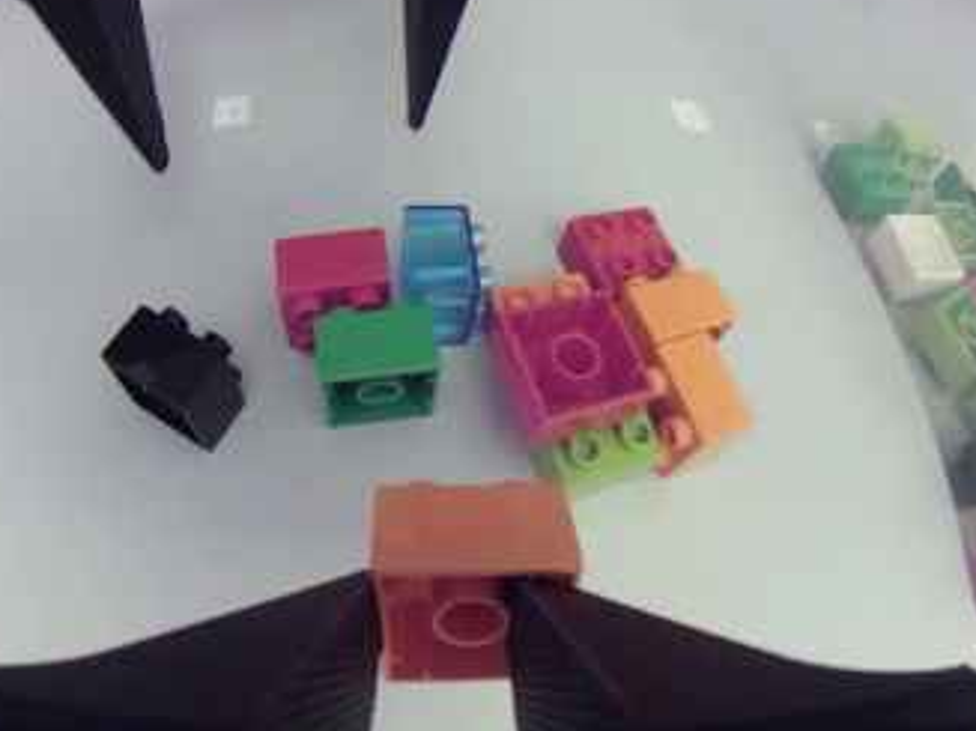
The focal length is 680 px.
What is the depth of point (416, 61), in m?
0.17
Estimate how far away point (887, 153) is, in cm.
21.9
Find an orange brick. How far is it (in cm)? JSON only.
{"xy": [702, 416], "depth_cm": 17.6}
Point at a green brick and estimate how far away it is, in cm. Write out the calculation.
Location: (377, 350)
Edge pixels: (317, 369), (439, 359)
Size in the image = √((439 − 317)² + (369 − 359)²) = 122 px
True size ≈ 3.1 cm
Depth = focal length × true size ÷ size in the image = 680 × 3.1 ÷ 122 = 17.3 cm
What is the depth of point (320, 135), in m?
0.24
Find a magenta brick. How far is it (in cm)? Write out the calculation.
Location: (332, 264)
Edge pixels: (280, 296), (389, 283)
Size in the image = √((389 − 280)² + (296 − 283)²) = 110 px
True size ≈ 3.0 cm
Depth = focal length × true size ÷ size in the image = 680 × 3.0 ÷ 110 = 18.5 cm
